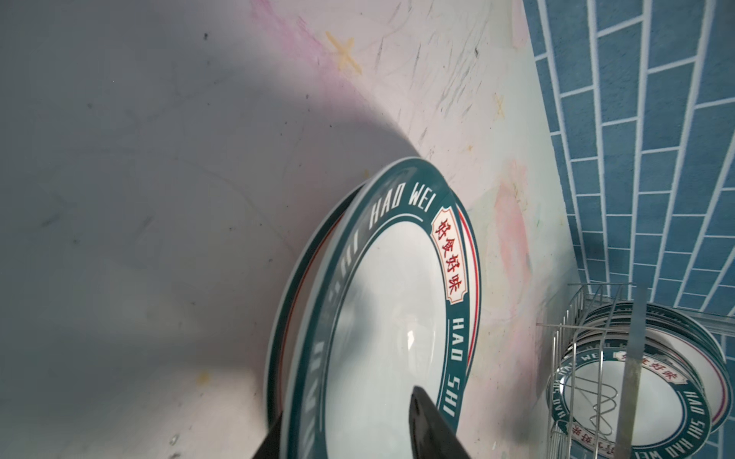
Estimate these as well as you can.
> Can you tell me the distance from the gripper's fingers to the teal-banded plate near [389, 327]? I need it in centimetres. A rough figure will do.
Around 6 cm.
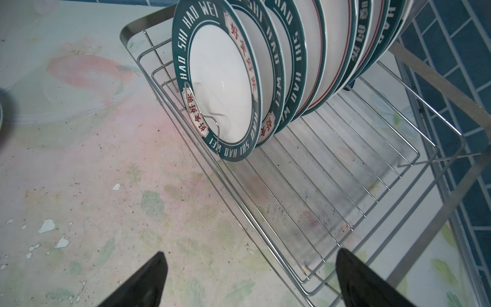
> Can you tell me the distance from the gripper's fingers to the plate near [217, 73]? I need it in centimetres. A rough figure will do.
Around 20 cm.
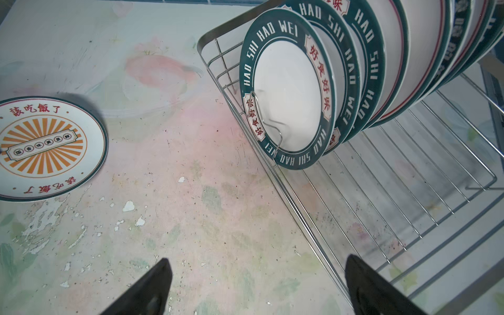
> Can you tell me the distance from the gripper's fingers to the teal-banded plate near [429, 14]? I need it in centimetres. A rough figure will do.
Around 25 cm.
